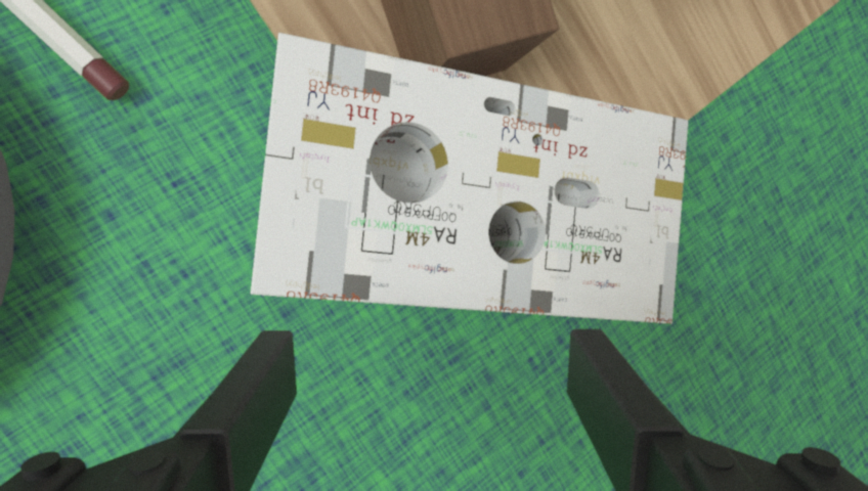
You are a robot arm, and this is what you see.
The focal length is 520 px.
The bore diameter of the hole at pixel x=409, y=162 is 2.6 centimeters.
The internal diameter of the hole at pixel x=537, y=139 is 0.4 centimeters.
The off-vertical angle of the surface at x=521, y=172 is 90 degrees.
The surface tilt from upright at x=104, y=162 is 90 degrees.
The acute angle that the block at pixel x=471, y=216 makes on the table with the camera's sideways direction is 6 degrees.
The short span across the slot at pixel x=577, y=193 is 1.0 centimeters.
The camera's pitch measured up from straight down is 17 degrees.
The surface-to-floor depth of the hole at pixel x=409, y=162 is 2.7 centimeters.
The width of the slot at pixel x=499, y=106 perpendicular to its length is 0.5 centimeters.
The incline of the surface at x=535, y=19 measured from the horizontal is 0 degrees.
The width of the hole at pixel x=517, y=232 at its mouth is 2.2 centimeters.
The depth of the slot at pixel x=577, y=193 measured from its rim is 1.2 centimeters.
